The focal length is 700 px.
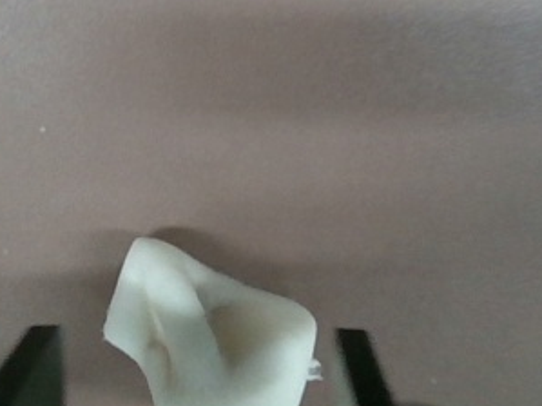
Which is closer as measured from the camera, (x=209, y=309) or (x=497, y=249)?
(x=209, y=309)

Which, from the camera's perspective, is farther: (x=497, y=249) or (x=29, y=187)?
(x=497, y=249)

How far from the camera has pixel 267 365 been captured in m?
0.19

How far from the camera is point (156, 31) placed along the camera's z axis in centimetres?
19.0

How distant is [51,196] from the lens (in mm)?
198

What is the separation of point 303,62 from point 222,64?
0.02 metres

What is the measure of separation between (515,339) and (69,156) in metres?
0.15

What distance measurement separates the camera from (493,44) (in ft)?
0.67

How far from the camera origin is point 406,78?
203 millimetres

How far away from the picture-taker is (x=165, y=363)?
19.0cm

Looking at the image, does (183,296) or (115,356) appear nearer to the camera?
(183,296)

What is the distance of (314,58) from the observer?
7.80 inches

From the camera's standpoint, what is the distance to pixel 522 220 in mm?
219

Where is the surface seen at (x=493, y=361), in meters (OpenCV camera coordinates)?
(0.069, 0.049, 0.229)

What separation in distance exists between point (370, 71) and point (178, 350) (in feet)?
0.31

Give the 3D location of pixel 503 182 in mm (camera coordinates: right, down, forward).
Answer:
(69, -7, 215)

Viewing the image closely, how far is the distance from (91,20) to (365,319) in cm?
12.0

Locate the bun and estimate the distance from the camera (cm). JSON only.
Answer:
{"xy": [207, 368], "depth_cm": 18.6}
